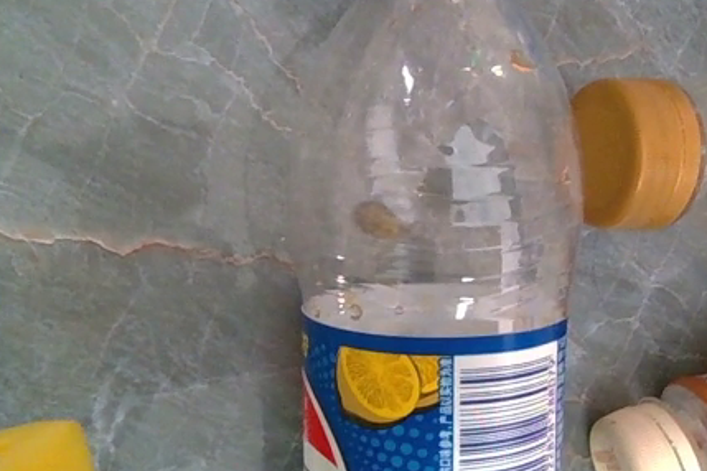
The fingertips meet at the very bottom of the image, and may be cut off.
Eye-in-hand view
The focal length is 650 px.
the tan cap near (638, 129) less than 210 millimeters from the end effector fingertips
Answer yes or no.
Yes.

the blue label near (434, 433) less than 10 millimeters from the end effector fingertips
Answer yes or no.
No.

